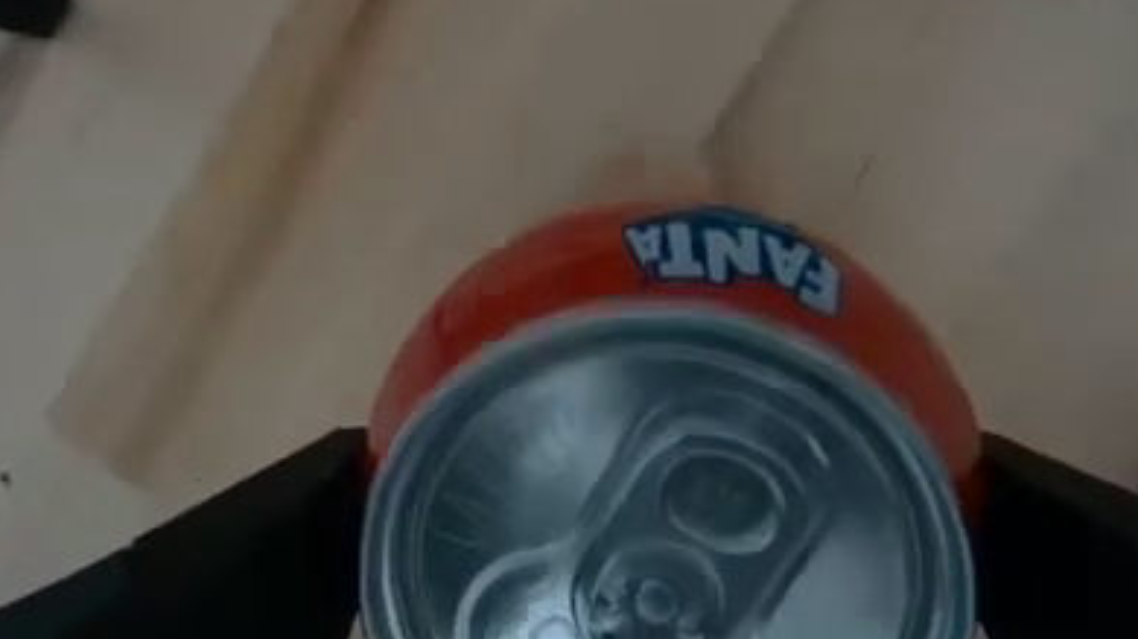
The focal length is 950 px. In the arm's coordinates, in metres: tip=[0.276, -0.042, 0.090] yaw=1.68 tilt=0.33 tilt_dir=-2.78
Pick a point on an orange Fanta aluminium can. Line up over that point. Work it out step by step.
Orange Fanta aluminium can: at (669, 547)
Where the gripper would land: (668, 479)
Offset right in the picture: about 0.000 m
Offset up in the picture: about -0.002 m
Picture right, in the arm's axes = (cos(yaw), sin(yaw)) = (cos(1.68), sin(1.68)) = (-0.109, 0.994)
Picture up, in the arm's axes = (-sin(yaw), cos(yaw)) = (-0.994, -0.109)
Move = offset right * picture right + offset up * picture up = 0.000 * (-0.109, 0.994) + (-0.002) * (-0.994, -0.109) = (0.002, 0.000) m
Goal = tip + move = (0.276, -0.042) + (0.002, 0.000) = (0.278, -0.042) m
Distance to move = sqrt(0.002^2 + 0.000^2) = 0.002 m
Lined up before the move (within 0.02 m)? 0.002 < 0.02, so yes
